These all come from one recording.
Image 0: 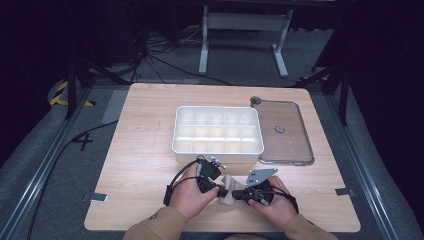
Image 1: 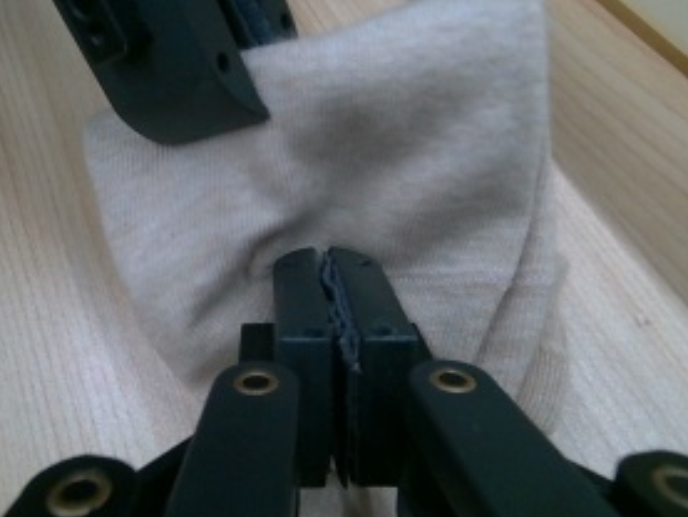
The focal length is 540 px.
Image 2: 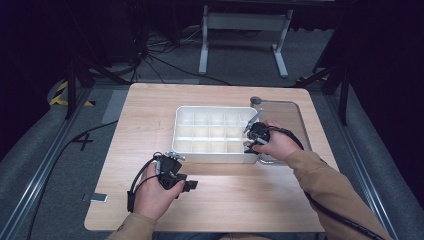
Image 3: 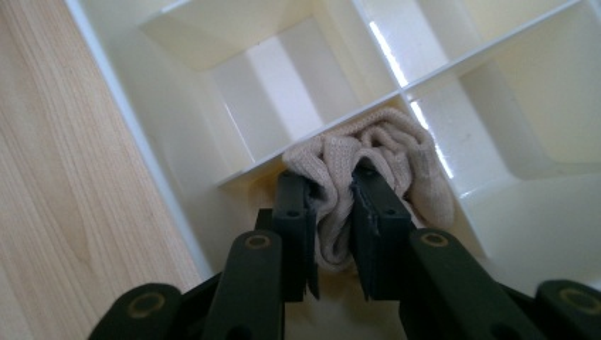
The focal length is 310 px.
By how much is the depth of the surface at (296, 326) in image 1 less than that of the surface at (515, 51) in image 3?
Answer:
2.2 inches
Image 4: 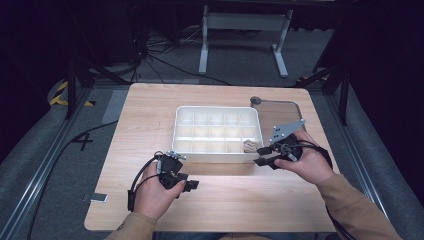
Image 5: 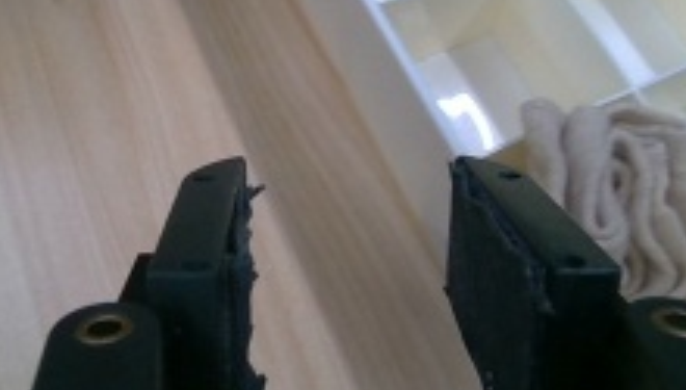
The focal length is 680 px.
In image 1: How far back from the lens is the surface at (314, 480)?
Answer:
2.7 inches
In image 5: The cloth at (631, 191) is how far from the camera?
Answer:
7.6 inches
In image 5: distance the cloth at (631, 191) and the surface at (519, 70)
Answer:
3.0 inches
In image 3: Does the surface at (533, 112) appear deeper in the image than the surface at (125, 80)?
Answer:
Yes
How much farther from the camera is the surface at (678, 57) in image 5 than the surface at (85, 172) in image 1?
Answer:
4.7 inches
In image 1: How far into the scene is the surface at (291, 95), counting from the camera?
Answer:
3.0 inches
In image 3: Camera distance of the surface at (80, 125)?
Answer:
5.9 inches
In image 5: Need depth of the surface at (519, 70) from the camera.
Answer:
10.0 inches
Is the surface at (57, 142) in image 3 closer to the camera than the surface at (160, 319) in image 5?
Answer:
No
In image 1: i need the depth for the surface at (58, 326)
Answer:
4.7 inches
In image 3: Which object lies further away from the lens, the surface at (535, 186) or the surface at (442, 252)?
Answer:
The surface at (535, 186)
